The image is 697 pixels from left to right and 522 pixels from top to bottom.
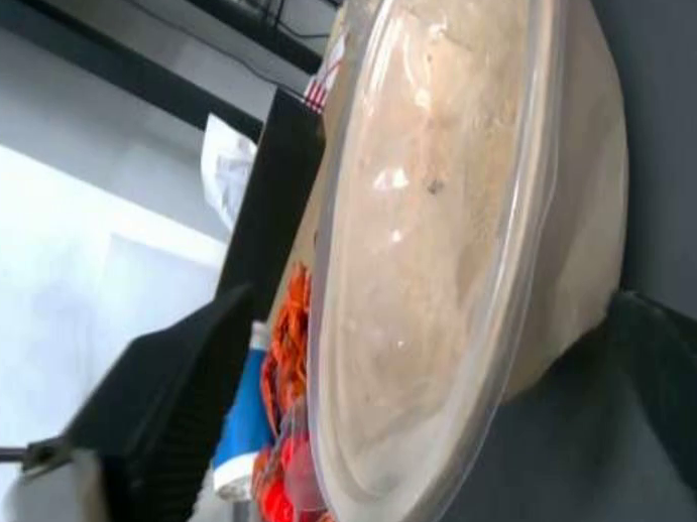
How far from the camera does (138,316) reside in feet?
2.667

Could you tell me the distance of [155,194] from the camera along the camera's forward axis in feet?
2.612

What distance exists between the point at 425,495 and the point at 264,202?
55.2 centimetres

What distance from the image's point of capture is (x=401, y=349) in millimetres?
188

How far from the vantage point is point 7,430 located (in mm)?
926

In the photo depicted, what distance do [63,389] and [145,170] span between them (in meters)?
0.341

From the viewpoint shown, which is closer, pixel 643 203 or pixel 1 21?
pixel 643 203

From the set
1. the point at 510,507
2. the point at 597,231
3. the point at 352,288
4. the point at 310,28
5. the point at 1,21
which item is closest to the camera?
the point at 597,231

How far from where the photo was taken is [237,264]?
2.203 ft

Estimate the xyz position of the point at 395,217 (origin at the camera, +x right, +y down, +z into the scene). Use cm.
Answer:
(2.1, -1.4, 21.3)

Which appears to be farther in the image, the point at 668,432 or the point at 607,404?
the point at 607,404

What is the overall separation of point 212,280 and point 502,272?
72.1 cm

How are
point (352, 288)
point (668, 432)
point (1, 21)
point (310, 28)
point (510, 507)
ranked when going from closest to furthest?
1. point (668, 432)
2. point (510, 507)
3. point (352, 288)
4. point (1, 21)
5. point (310, 28)

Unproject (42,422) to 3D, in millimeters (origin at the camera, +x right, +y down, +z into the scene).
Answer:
(-551, 221, 924)

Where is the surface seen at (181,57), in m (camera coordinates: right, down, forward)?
(-0.329, -0.301, 1.012)

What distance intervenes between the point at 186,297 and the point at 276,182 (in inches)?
10.29

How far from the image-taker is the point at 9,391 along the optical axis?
88.9 centimetres

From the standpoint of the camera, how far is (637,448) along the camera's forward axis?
13.3cm

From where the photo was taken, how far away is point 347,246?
0.721ft

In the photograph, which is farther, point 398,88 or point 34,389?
point 34,389

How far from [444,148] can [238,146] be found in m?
0.508

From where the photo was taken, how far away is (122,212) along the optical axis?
75.6 cm

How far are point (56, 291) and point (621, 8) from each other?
84.5 cm
